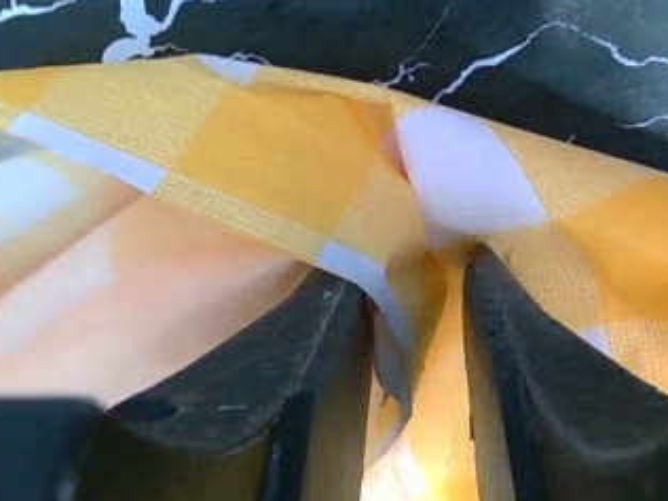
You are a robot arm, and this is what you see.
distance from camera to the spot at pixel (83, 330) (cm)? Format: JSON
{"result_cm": 15.5}
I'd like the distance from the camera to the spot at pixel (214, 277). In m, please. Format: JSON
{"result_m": 0.149}
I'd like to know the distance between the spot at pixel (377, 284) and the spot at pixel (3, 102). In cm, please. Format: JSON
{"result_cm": 6.7}
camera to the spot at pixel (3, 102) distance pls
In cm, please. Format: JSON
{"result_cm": 13.7}
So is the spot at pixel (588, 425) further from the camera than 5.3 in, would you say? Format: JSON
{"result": false}
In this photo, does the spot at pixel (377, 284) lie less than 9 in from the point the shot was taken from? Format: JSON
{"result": true}
